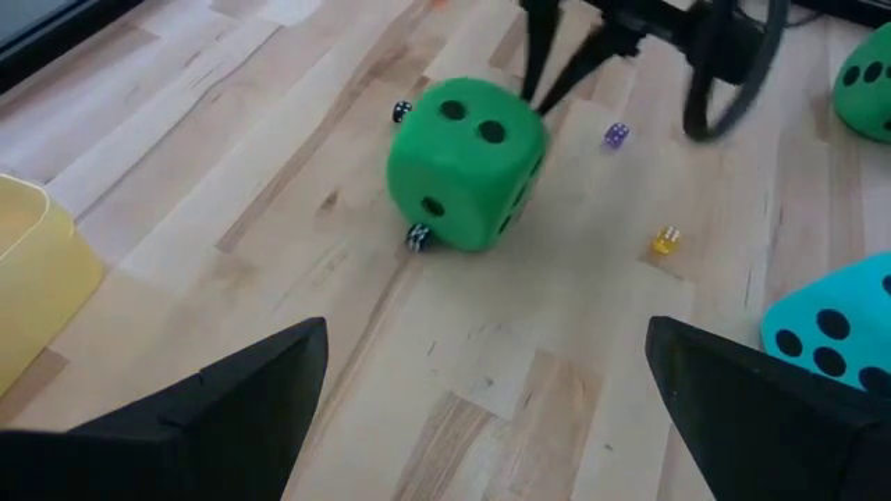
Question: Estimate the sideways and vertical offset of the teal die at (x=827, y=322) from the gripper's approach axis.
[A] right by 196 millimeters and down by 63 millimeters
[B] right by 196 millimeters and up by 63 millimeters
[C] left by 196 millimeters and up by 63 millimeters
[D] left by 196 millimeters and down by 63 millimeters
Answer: [A]

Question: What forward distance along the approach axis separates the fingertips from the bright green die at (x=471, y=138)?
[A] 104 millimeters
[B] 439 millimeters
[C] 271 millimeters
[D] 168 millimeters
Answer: [D]

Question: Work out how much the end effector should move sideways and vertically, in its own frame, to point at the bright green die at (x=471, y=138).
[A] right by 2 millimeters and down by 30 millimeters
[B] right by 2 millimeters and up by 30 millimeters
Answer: [B]

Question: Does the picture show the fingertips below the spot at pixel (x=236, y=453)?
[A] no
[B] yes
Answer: [A]

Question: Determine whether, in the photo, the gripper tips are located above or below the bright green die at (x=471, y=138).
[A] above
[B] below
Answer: [B]

